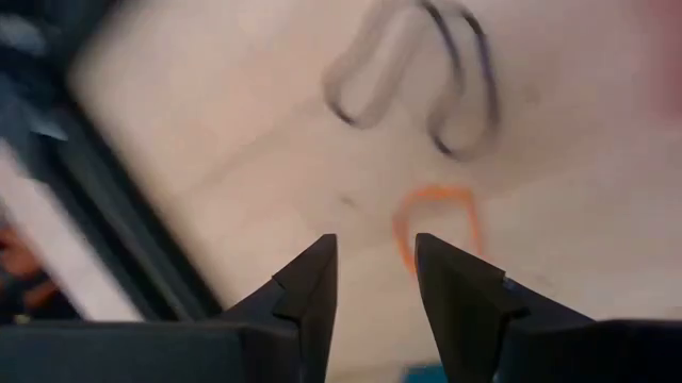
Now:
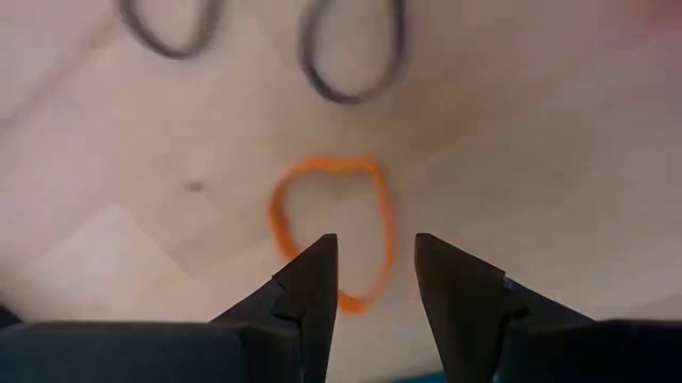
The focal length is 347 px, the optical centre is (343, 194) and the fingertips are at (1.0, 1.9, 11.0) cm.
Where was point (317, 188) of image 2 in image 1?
[428, 208]
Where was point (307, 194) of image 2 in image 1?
[421, 211]
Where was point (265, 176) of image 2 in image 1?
[395, 198]
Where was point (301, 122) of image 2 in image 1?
[423, 165]
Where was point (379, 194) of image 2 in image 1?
[470, 213]
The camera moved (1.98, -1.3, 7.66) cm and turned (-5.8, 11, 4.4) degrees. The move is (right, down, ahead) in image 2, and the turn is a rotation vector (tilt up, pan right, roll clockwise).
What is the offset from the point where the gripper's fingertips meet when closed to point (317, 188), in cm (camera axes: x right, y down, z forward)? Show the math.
Match in image 1: (428, 208)
Lens distortion: small
With the camera's turn undone = (428, 208) rotated by (5.8, -11, -4.4) degrees = (359, 169)
Parallax in x = 359 - 317 = 42 px
Pixels from centre = 359 - 343 = 16 px
Depth = (focal length × move right - pixels from centre × move ahead) / parallax = (347 × 1.98 - 16 × 7.66) / 42 = (687.06 - 122.56) / 42 = 564.5 / 42 = 13.4 cm
Right of the camera = (x - centre x) × depth / focal length = (317 - 343) × 13.4 / 347 = -1.0 cm
Down from the camera = (y - centre y) × depth / focal length = (188 - 194) × 13.4 / 347 = -0.2 cm
Offset = (right, down, depth) - fingertips = (-1.0, -0.2, 13.4) - (1.0, 1.9, 11.0) = (-2.0, -2.1, 2.4) cm
Between the fingers? no
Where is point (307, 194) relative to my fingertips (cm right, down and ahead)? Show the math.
Match in image 1: (421, 211)
Lens distortion: small
With the camera's turn undone = (421, 211) rotated by (5.8, -11, -4.4) degrees = (353, 172)
Parallax in x = 353 - 307 = 46 px
Pixels from centre = 353 - 343 = 10 px
Depth = (focal length × move right - pixels from centre × move ahead) / parallax = (347 × 1.98 - 10 × 7.66) / 46 = (687.06 - 76.6) / 46 = 610.46 / 46 = 13.3 cm
Right of the camera = (x - centre x) × depth / focal length = (307 - 343) × 13.3 / 347 = -1.4 cm
Down from the camera = (y - centre y) × depth / focal length = (194 - 194) × 13.3 / 347 = 0.0 cm
Offset = (right, down, depth) - fingertips = (-1.4, 0.0, 13.3) - (1.0, 1.9, 11.0) = (-2.4, -1.9, 2.3) cm
Between the fingers? no
